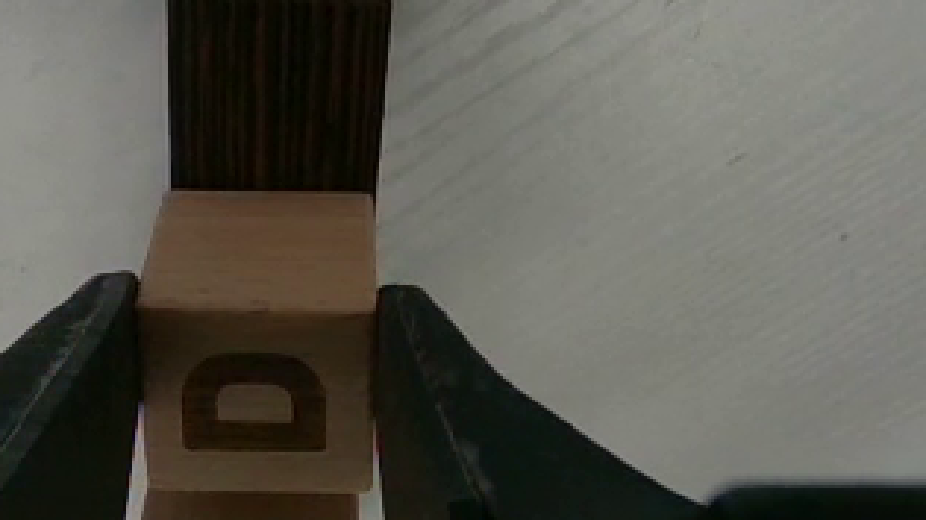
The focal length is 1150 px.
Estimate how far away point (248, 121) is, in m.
0.16
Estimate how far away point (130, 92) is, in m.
0.19
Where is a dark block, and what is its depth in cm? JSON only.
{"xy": [277, 10], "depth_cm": 15.0}
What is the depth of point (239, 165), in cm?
16.1
